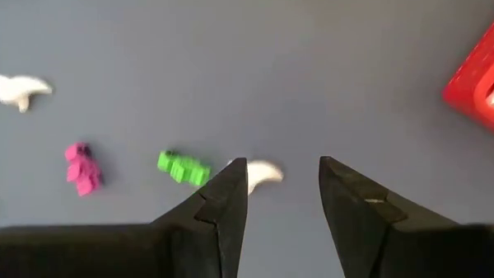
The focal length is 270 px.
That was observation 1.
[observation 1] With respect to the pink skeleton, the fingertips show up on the right side of the frame.
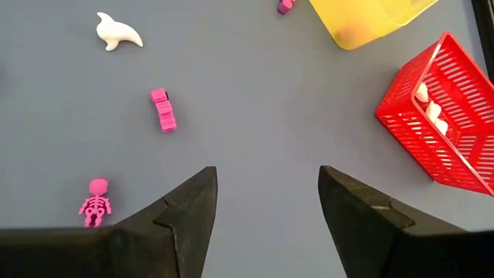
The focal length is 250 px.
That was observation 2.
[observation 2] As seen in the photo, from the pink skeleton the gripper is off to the right.
